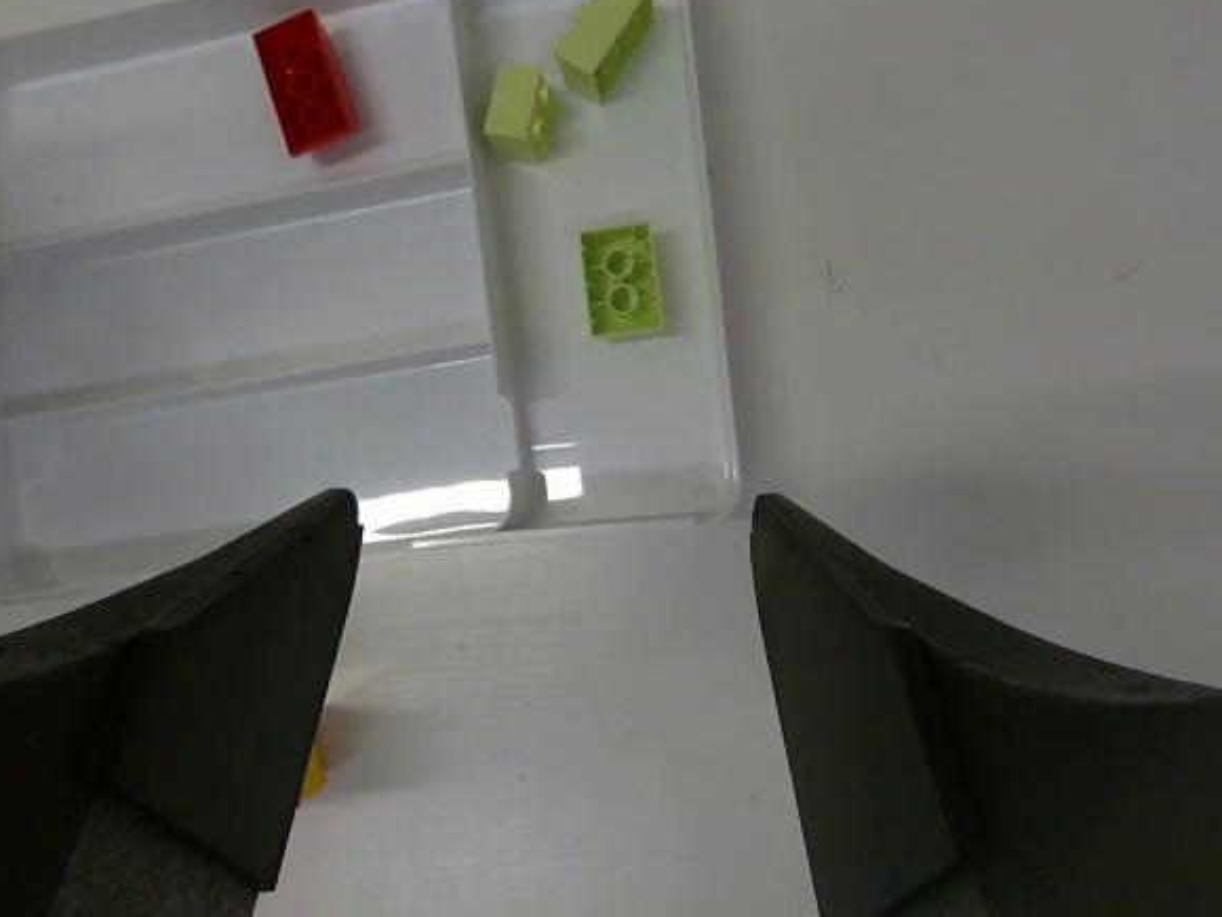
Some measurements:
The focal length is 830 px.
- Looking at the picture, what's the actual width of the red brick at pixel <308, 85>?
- 3.5 centimetres or so.
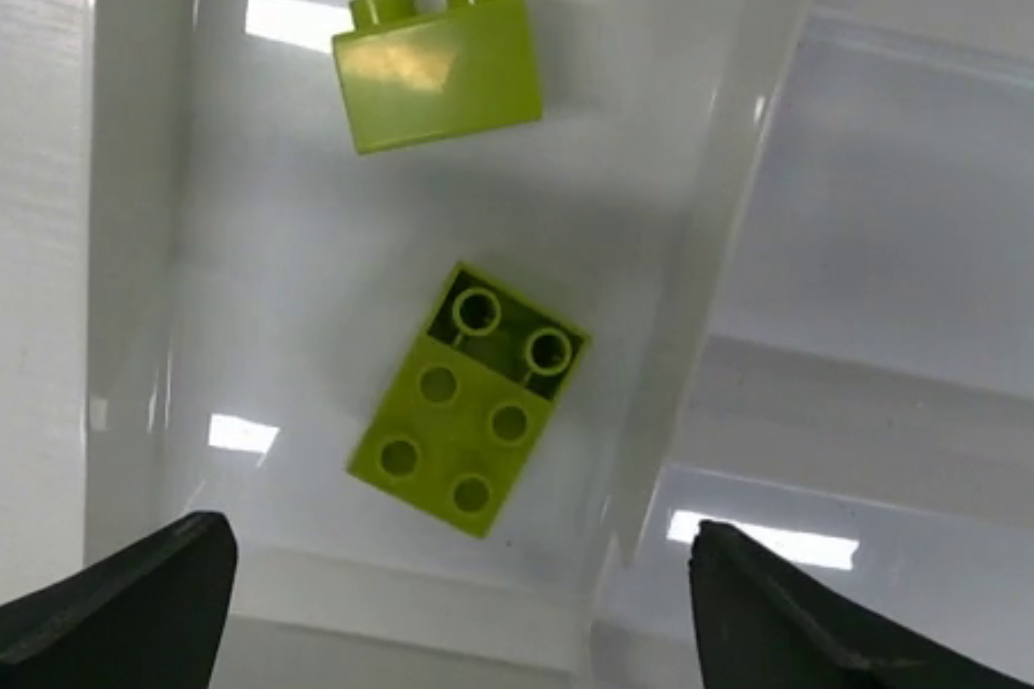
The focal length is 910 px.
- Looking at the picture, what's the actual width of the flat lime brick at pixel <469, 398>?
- 3.1 centimetres or so.
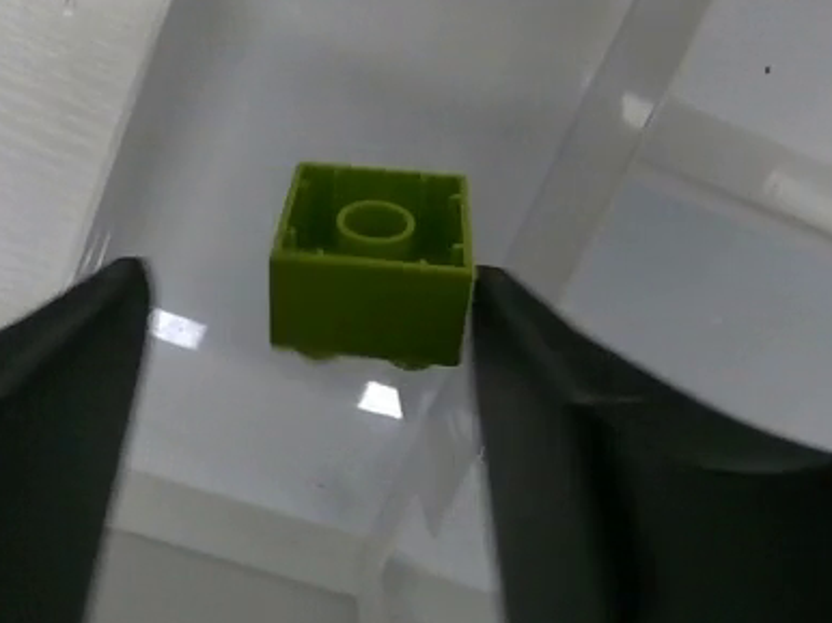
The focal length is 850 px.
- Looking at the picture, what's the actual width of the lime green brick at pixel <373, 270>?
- 3.2 centimetres or so.
